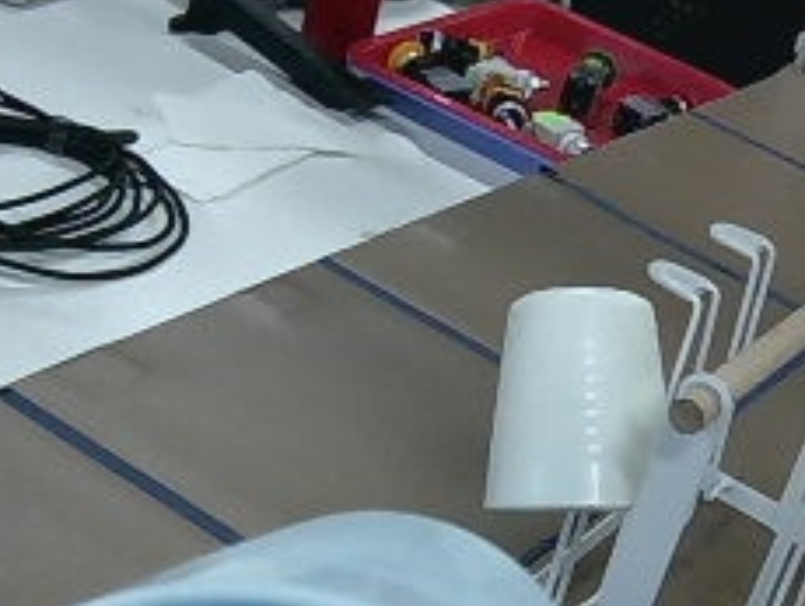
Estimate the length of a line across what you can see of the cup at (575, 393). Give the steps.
Real span ≈ 8.4 cm
Edge pixels: (575, 288), (575, 506)
Span in the image = 506 - 288 = 218 px
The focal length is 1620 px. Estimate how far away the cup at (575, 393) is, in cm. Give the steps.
Depth = focal length · real span / span in the image = 1620 · 8.4 / 218 = 62.4 cm
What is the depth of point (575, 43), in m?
1.55
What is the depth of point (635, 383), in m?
0.62
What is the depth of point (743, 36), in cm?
217.0
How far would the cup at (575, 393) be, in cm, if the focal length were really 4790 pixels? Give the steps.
Depth = focal length · real span / span in the image = 4790 · 8.4 / 218 = 184.6 cm
